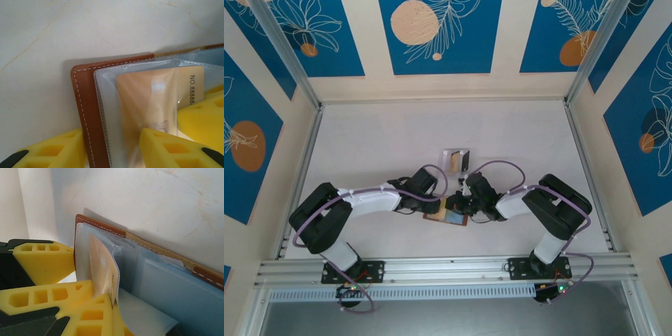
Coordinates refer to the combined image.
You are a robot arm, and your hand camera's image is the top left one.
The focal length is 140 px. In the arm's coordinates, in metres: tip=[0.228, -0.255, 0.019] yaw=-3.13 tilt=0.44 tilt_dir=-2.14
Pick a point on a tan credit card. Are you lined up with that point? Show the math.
Tan credit card: at (154, 94)
Spot straight below the gripper: (114, 134)
Offset right in the picture: about 0.026 m
Offset up in the picture: about 0.027 m
Picture right, in the arm's axes = (cos(yaw), sin(yaw)) = (cos(-3.13), sin(-3.13)) = (-1.000, -0.012)
Picture up, in the arm's axes = (-sin(yaw), cos(yaw)) = (0.012, -1.000)
Move = offset right * picture right + offset up * picture up = 0.026 * (-1.000, -0.012) + 0.027 * (0.012, -1.000) = (-0.026, -0.027) m
New position = tip + move = (0.228, -0.255) + (-0.026, -0.027) = (0.202, -0.282) m
Distance to move = sqrt((-0.026)^2 + (-0.027)^2) = 0.037 m
Lined up (within 0.02 m)? 0.037 >= 0.02, so no
